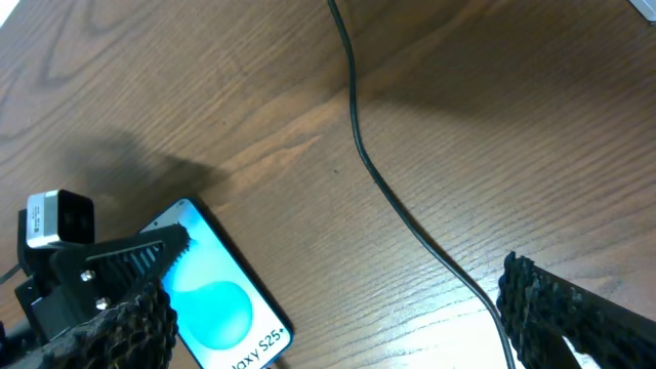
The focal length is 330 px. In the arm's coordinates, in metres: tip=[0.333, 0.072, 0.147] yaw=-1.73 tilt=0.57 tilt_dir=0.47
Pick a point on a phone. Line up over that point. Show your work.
Phone: at (233, 327)
Going straight down, the gripper lands at: (401, 235)
Offset right in the image ~ -0.140 m
Offset up in the image ~ -0.085 m
Image right, in the arm's axes = (cos(yaw), sin(yaw)) = (cos(-1.73), sin(-1.73)) = (-0.159, -0.987)
Image up, in the arm's axes = (-sin(yaw), cos(yaw)) = (0.987, -0.159)
Move = offset right * image right + offset up * image up = -0.140 * (-0.159, -0.987) + (-0.085) * (0.987, -0.159) = (-0.062, 0.152) m
Target = tip + move = (0.333, 0.072) + (-0.062, 0.152) = (0.271, 0.224) m
Length of the move = sqrt((-0.062)**2 + 0.152**2) = 0.164 m
Lined up before the move (within 0.02 m)? 0.164 >= 0.02, so no
